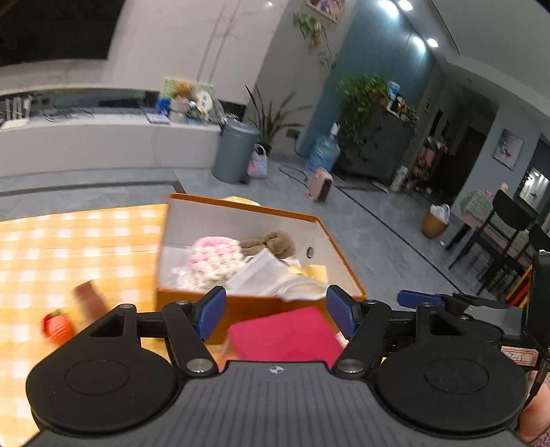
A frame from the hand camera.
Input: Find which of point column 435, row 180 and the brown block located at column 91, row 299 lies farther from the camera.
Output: Point column 435, row 180, by depth.
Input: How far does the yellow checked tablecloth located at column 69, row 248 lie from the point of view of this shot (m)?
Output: It's roughly 0.355 m from the lens.
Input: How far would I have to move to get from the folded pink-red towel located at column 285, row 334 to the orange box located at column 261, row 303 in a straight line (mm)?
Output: I'd say 53 mm.
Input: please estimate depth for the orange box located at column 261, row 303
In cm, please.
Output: 29.6 cm.
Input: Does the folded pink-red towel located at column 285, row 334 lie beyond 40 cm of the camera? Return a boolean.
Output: False
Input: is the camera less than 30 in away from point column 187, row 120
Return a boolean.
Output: False
